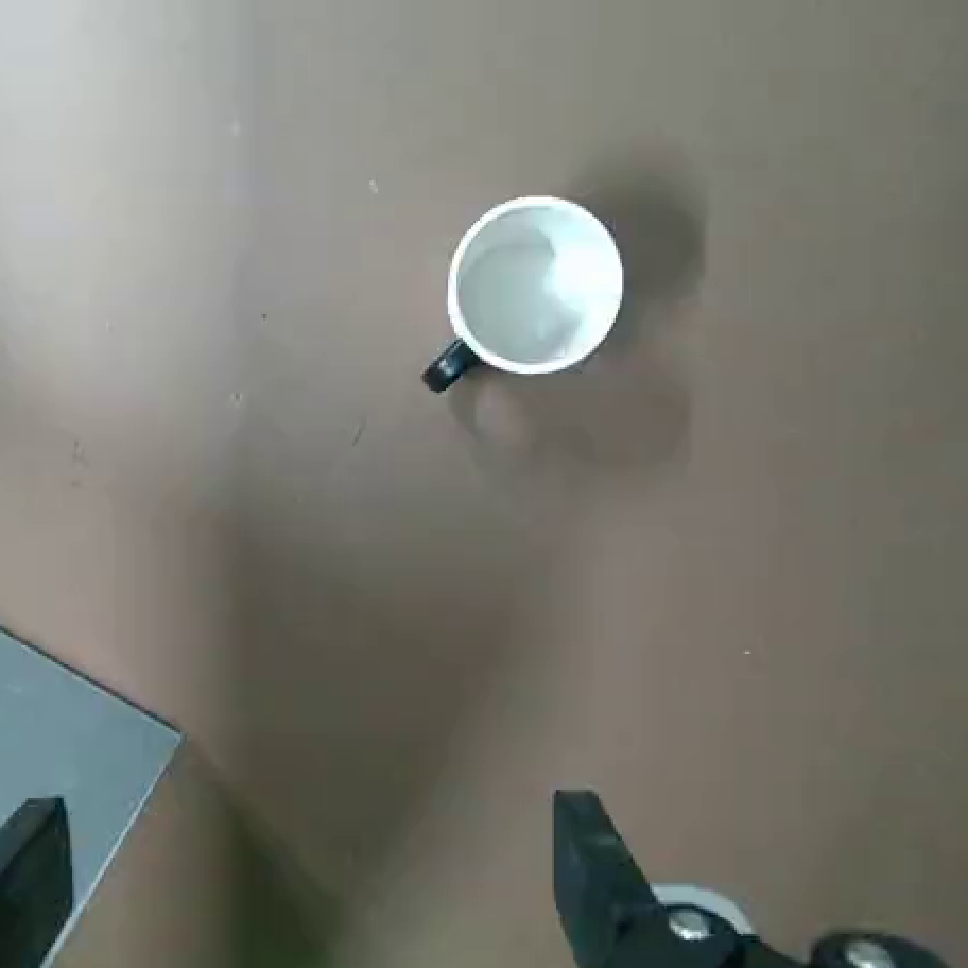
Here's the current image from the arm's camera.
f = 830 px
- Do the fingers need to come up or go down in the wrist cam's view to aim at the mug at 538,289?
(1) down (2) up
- 2
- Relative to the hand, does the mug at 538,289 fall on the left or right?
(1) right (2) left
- 1
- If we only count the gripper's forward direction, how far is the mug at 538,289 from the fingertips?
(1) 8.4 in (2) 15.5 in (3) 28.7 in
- 2
